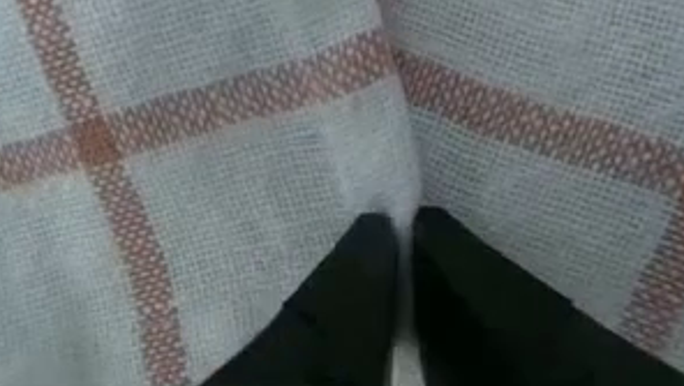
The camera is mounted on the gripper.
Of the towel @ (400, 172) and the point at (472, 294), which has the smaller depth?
point at (472, 294)
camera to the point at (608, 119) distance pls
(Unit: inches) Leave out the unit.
3.7
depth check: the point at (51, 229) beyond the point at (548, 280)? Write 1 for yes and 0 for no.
1
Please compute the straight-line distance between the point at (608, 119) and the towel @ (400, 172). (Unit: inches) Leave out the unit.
1.1
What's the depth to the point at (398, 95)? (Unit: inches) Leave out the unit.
4.0
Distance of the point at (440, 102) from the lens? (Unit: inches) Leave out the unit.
4.0
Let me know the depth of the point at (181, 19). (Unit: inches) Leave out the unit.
4.2
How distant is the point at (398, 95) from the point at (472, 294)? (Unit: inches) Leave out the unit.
1.3
